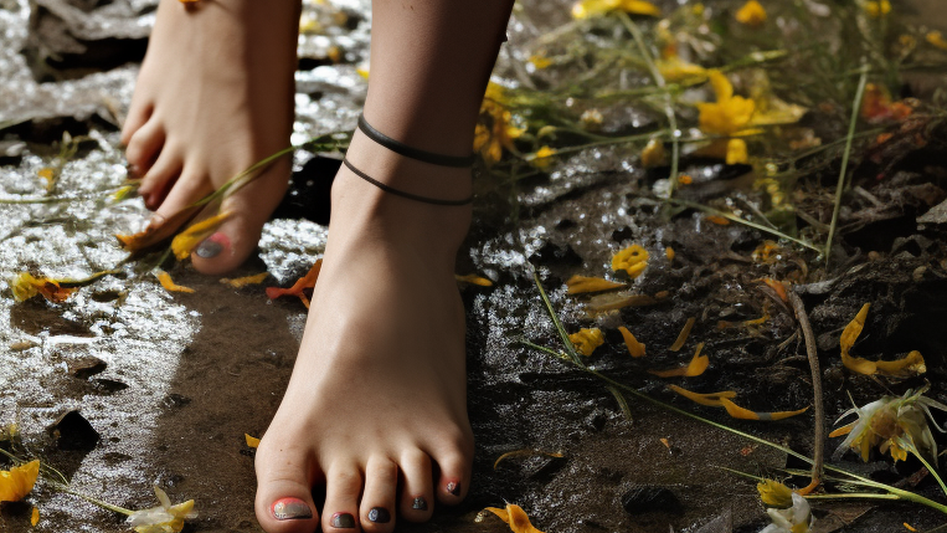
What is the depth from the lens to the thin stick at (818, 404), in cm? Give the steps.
Edges: (794, 289), (809, 494)
Physical size across the line of sight ≈ 8.3 cm
Apparent size = √((809 − 794)² + (494 − 289)²) = 206 px
Focal length ≈ 2400 px
Distance = focal length × physical size / apparent size = 2400 × 8.3 / 206 = 96.7 cm
